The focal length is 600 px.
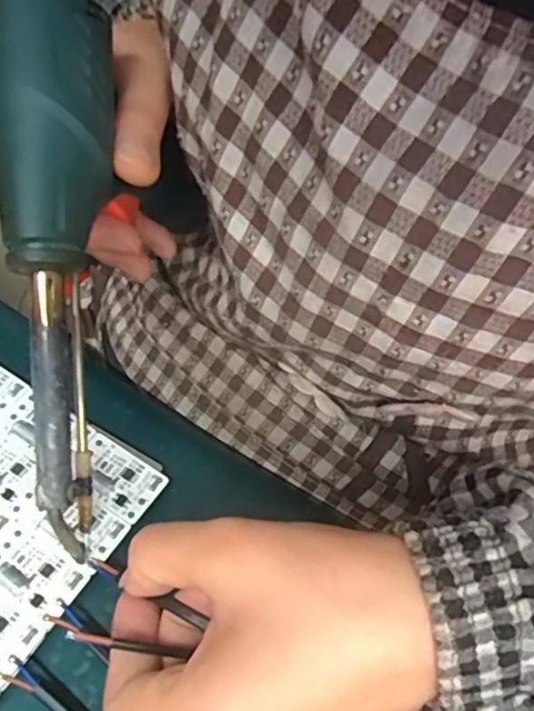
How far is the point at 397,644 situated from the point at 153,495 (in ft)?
0.398

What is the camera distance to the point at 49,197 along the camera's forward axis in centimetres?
20.0

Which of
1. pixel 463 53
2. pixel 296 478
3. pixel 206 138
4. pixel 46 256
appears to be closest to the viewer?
pixel 463 53

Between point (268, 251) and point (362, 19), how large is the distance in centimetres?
7.4

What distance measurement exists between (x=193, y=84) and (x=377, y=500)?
0.197 m

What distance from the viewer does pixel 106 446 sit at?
0.838 ft

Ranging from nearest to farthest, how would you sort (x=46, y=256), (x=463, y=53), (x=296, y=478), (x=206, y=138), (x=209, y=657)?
(x=209, y=657) < (x=463, y=53) < (x=46, y=256) < (x=206, y=138) < (x=296, y=478)

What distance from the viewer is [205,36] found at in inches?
8.69

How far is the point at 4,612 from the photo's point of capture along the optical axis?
8.25 inches

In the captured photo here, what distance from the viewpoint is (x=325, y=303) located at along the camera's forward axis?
218mm

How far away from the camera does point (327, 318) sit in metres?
0.223

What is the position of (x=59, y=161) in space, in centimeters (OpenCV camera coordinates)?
(-6.8, -6.2, 20.1)

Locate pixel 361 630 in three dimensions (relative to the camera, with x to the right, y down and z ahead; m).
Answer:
(0.025, 0.075, 0.159)

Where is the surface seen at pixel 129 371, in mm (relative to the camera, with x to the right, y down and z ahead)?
(-79, 10, 336)

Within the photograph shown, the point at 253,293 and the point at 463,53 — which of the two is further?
the point at 253,293

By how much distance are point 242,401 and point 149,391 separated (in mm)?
56

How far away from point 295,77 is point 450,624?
169mm

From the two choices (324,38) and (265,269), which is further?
(265,269)

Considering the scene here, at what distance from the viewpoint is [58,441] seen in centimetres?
20.4

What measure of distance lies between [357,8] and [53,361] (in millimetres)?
138

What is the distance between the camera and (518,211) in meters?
0.175

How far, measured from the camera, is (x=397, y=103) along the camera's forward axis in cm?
18.8

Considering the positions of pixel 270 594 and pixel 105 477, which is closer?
pixel 270 594
